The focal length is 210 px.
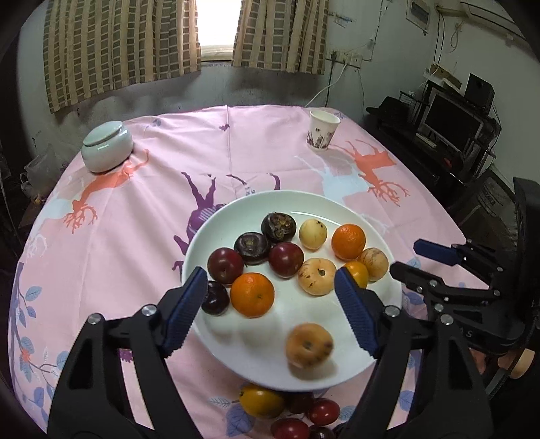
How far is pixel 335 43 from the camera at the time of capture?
829 mm

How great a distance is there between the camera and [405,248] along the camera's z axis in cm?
28.1

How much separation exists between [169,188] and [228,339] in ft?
0.87

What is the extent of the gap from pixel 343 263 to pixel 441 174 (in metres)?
0.93

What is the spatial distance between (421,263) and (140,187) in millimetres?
489

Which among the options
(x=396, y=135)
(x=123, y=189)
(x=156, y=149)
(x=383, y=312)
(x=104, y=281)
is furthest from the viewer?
(x=396, y=135)

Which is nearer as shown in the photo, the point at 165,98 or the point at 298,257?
the point at 298,257

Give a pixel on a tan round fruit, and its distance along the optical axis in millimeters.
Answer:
(309, 344), 145 millimeters

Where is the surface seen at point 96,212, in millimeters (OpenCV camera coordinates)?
(-308, -3, 271)

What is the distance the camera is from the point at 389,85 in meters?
1.04

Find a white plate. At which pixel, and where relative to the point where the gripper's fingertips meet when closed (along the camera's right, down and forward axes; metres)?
(338, 208), offset (0.100, -0.044, 0.163)

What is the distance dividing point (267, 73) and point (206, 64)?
32.5 centimetres

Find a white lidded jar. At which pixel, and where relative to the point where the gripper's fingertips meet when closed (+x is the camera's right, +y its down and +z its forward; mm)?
(107, 147), offset (-346, -177, 193)

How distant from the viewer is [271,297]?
0.19 meters

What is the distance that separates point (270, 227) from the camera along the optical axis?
25.6 cm

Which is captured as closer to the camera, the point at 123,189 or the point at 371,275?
the point at 371,275

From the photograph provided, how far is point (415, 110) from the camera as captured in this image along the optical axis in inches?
43.73

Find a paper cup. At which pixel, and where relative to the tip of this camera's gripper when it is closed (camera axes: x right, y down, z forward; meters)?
(322,130), offset (0.115, -0.217, 0.285)

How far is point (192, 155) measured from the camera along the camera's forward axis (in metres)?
0.40

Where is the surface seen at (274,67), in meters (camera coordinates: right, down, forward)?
(0.020, -0.669, 0.774)

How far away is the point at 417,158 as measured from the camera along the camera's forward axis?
0.86 meters
